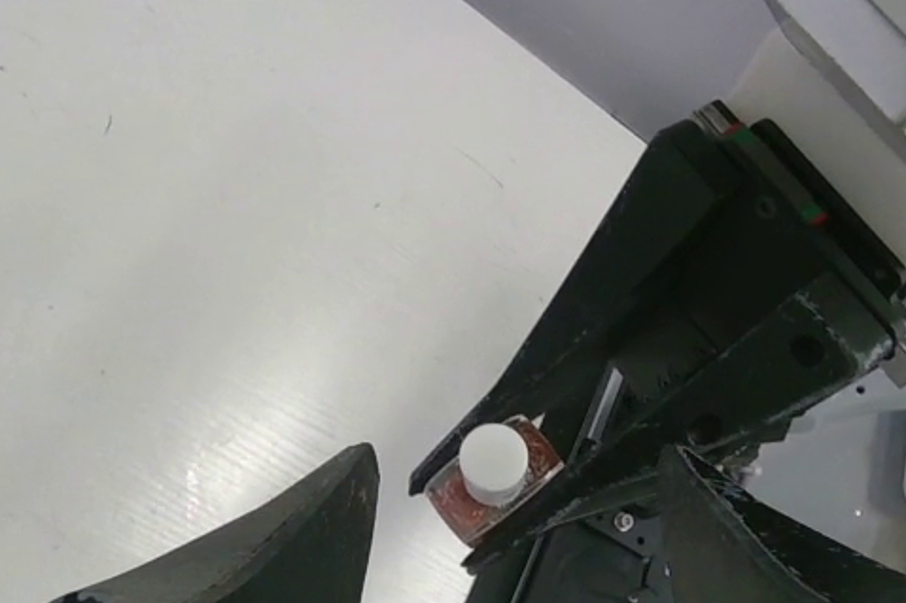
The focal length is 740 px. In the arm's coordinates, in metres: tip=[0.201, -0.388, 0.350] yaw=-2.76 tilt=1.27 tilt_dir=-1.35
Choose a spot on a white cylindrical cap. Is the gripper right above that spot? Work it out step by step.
White cylindrical cap: at (492, 460)
Where the gripper would land: (254, 579)
Offset right in the image ≈ 0.011 m
Offset up in the image ≈ 0.009 m
Image right, in the arm's axes = (cos(yaw), sin(yaw)) = (cos(-2.76), sin(-2.76)) = (-0.928, -0.372)
Image up, in the arm's axes = (-sin(yaw), cos(yaw)) = (0.372, -0.928)
Move = offset right · image right + offset up · image up = 0.011 · (-0.928, -0.372) + 0.009 · (0.372, -0.928) = (-0.007, -0.012) m
New position = tip + move = (0.201, -0.388) + (-0.007, -0.012) = (0.194, -0.400) m
Length of the move = √((-0.007)² + (-0.012)²) = 0.014 m
Lined up (within 0.02 m)? 0.014 < 0.02, so yes
